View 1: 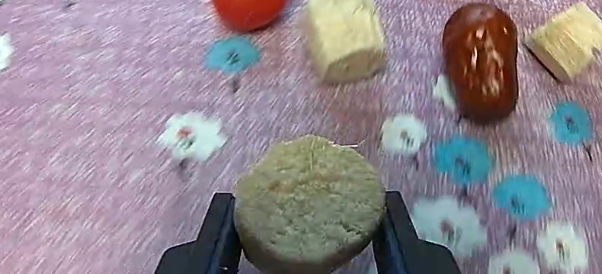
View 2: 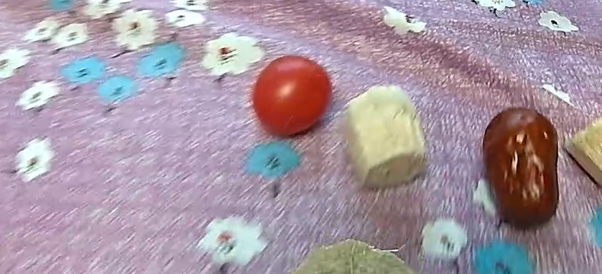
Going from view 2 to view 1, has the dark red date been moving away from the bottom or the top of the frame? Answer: The bottom
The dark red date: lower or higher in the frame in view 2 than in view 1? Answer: Lower
